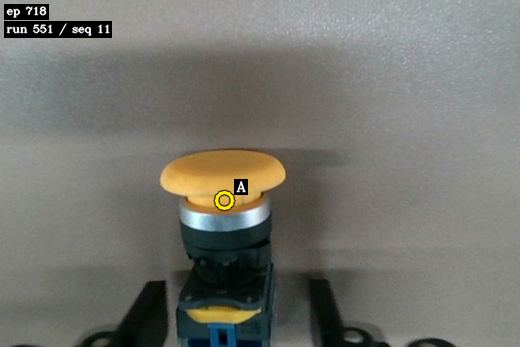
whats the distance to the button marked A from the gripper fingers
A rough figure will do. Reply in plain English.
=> Distance is 6 cm.
